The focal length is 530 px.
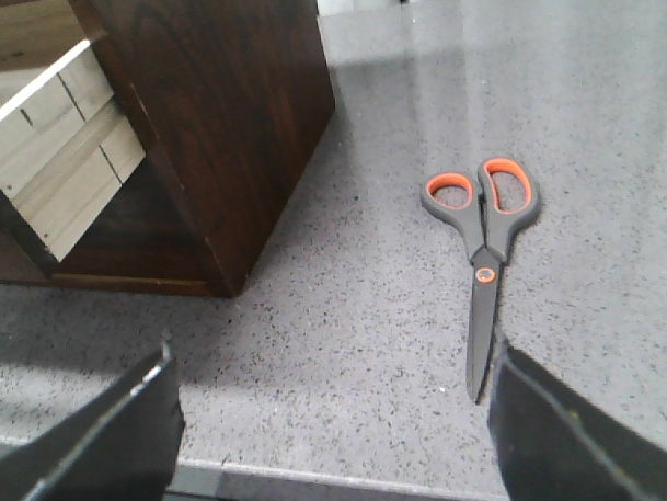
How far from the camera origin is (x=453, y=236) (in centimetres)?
36.4

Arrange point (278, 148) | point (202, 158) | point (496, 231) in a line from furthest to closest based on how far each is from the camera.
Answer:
point (278, 148), point (496, 231), point (202, 158)

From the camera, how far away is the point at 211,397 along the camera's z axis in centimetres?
31.0

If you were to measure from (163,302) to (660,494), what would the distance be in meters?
0.350

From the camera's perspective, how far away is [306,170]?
460 mm

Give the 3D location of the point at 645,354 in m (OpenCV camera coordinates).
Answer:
(0.157, 0.052, 0.271)

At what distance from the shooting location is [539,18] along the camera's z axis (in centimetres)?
58.6

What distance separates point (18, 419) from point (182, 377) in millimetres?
102

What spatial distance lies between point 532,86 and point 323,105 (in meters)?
0.190

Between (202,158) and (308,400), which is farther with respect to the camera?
(202,158)

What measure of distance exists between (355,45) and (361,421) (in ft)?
1.605

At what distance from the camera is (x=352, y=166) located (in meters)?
0.452

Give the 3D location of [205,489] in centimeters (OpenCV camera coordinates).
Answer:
(-7.0, 13.0, 29.8)

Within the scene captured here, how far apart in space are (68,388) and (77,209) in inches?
5.63

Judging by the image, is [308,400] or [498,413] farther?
[308,400]

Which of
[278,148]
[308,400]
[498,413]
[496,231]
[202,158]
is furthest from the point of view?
[278,148]

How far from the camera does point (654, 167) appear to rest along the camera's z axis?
1.214 feet

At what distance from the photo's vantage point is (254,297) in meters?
0.360

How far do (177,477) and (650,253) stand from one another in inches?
11.70

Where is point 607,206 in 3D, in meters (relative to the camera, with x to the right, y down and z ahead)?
(0.179, -0.029, 0.352)

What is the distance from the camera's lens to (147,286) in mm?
377

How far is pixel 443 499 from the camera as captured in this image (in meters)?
0.245
